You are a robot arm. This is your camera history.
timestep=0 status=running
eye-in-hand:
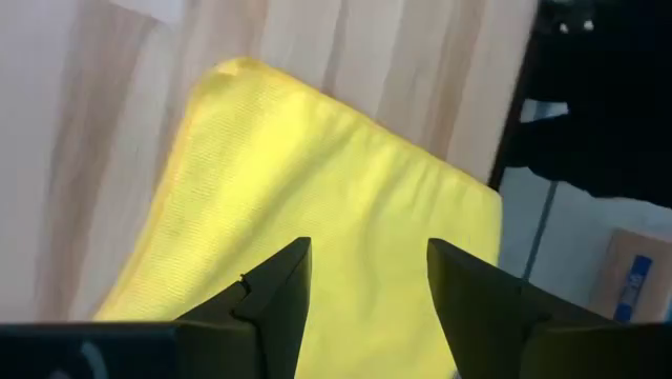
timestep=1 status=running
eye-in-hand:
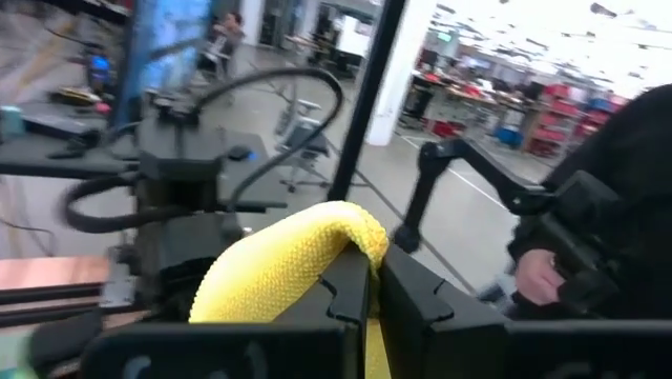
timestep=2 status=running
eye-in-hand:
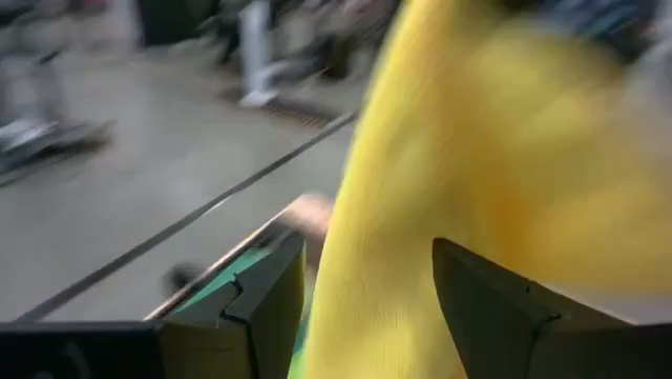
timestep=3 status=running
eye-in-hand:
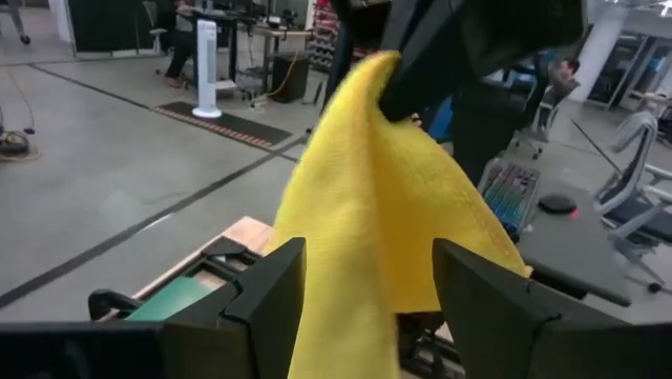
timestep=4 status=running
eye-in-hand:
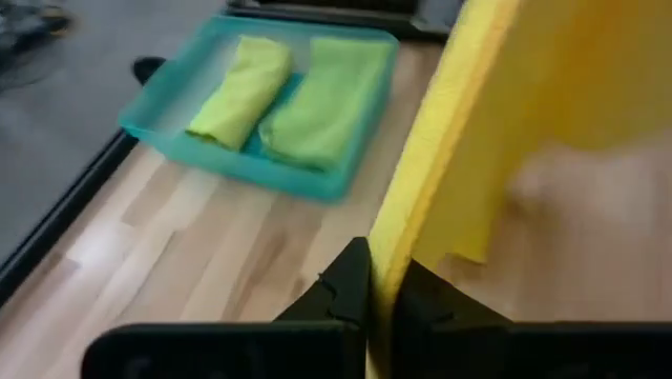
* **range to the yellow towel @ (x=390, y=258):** 3.0 inches
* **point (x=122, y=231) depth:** 14.0 inches
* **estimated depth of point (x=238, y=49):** 16.2 inches
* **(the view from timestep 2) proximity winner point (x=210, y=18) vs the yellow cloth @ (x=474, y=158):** the yellow cloth @ (x=474, y=158)
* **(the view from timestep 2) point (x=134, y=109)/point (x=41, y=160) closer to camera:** point (x=41, y=160)
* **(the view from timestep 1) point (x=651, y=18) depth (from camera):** 169.6 inches
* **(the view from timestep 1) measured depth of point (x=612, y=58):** 181.7 inches
